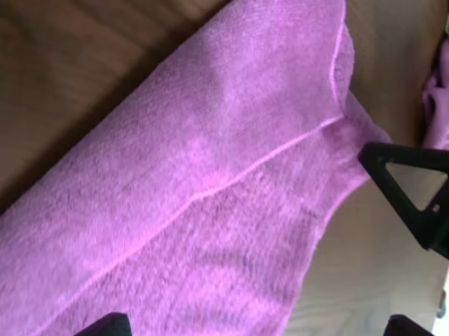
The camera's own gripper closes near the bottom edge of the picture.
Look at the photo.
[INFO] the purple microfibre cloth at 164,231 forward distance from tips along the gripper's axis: 108 mm
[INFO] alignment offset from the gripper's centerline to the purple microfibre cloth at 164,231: left by 50 mm and down by 33 mm
